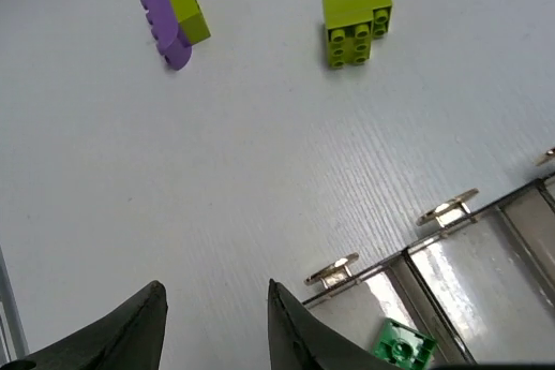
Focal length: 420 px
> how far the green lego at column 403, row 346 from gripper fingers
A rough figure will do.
172 mm
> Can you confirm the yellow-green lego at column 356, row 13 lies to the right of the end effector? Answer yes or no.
yes
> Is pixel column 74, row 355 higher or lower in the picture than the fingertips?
lower
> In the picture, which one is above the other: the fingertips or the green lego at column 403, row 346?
the fingertips
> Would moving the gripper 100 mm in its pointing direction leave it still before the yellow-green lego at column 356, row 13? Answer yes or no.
yes
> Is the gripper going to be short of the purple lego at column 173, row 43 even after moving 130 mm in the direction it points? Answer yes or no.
yes
